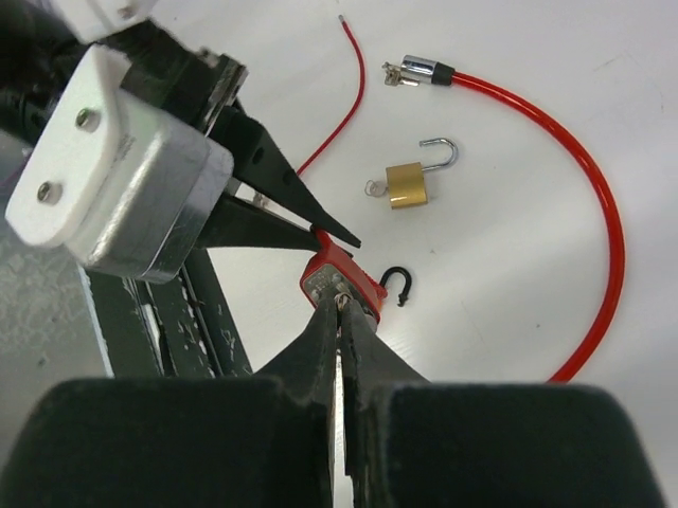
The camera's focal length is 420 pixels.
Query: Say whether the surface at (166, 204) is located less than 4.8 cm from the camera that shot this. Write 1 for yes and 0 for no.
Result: 0
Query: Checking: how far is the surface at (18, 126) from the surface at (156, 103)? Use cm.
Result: Approx. 11.6 cm.
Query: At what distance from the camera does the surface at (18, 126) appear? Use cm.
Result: Approx. 16.8 cm.
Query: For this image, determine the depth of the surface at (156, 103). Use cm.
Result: Approx. 9.6 cm.
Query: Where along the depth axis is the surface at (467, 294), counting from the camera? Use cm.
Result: Approx. 43.4 cm.
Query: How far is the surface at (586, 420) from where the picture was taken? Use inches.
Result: Approx. 1.3 in.
